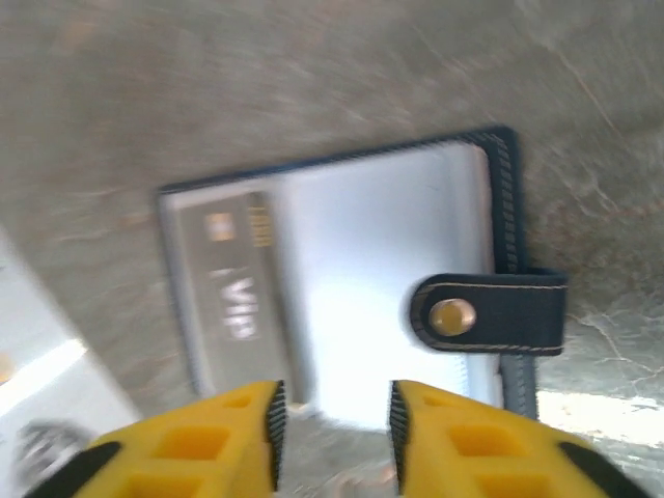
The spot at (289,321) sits 156 millimeters from the camera.
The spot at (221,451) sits 61 millimeters from the camera.
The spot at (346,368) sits 147 millimeters from the camera.
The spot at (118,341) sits 242 millimeters from the camera.
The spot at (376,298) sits 136 millimeters from the camera.
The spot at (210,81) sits 169 millimeters from the camera.
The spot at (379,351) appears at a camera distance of 139 millimeters.
